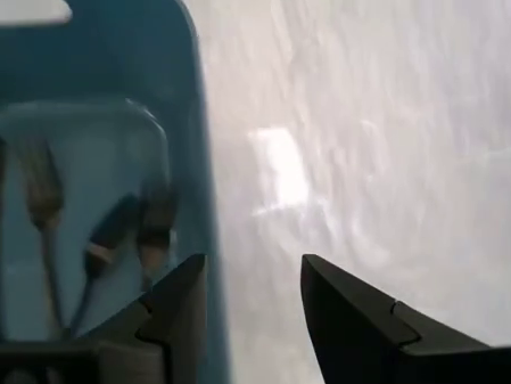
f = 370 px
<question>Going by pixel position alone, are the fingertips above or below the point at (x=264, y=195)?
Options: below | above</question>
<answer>below</answer>
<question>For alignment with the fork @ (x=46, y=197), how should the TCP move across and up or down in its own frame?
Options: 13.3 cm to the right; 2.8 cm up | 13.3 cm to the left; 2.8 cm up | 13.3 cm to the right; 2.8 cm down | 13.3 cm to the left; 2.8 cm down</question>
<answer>13.3 cm to the left; 2.8 cm down</answer>
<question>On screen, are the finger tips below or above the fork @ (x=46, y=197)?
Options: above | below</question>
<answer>below</answer>
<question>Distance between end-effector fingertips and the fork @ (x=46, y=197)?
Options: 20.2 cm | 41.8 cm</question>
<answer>20.2 cm</answer>
